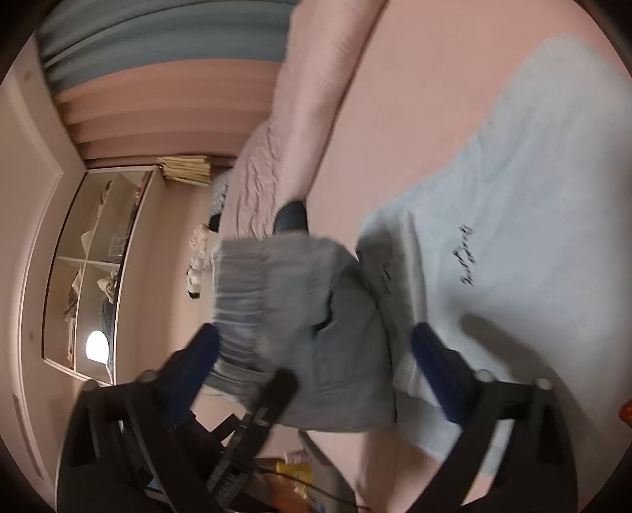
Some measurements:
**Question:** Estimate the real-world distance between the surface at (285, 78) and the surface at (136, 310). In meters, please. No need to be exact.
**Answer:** Straight line: 1.60 m.

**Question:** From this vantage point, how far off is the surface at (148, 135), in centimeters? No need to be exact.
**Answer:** 123 cm from the camera.

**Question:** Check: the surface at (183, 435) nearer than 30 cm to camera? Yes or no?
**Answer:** Yes.

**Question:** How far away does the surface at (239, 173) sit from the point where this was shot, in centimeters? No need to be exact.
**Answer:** The camera is 119 cm from the surface at (239, 173).

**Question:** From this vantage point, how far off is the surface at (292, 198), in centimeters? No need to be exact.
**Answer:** It's about 72 cm away.

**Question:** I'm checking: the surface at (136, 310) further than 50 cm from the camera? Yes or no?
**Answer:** Yes.

